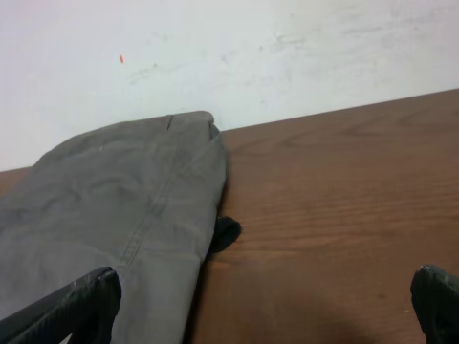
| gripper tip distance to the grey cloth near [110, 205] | 308 millimeters |
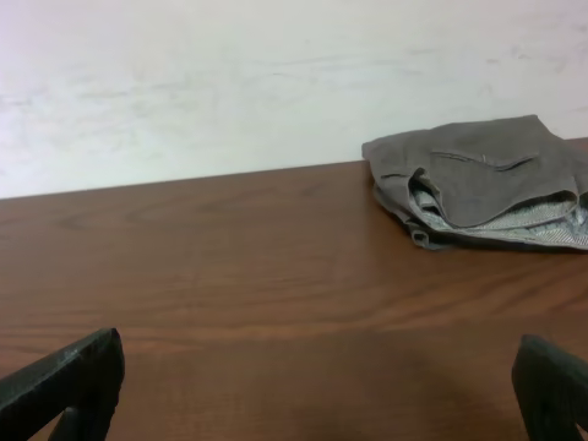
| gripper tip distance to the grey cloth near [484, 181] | 395 millimeters |
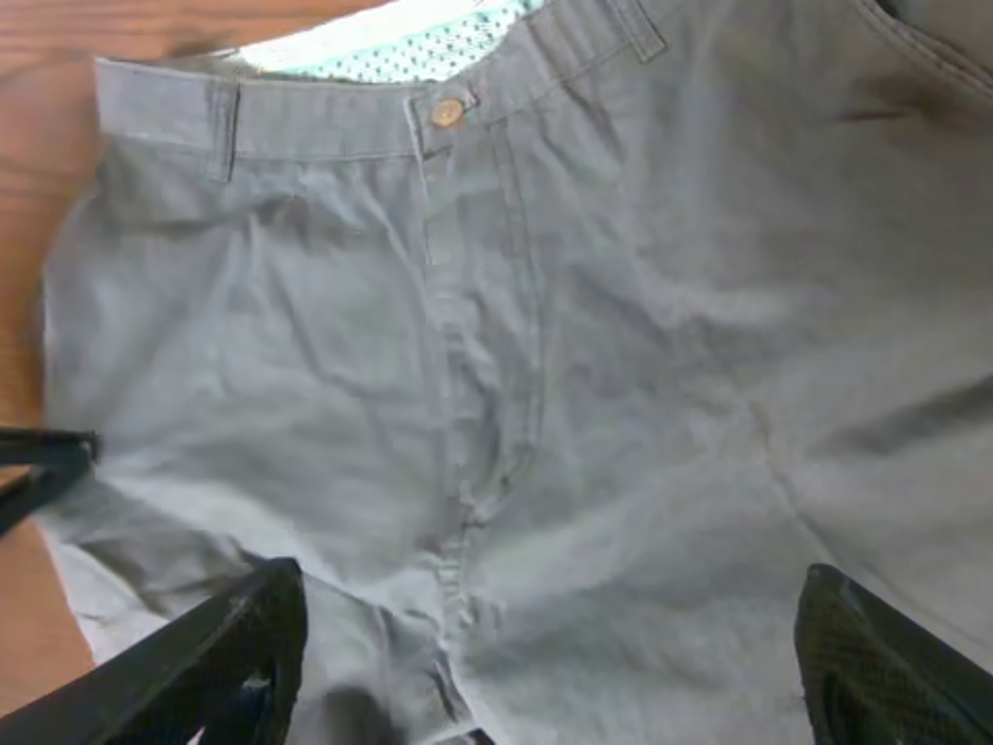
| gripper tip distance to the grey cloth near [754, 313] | 198 millimeters |
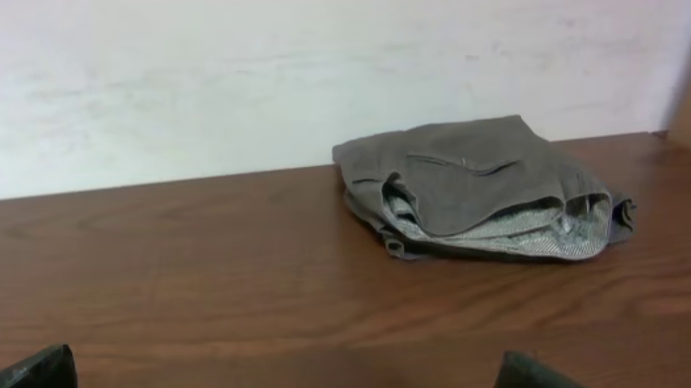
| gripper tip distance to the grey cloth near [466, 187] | 397 millimeters |
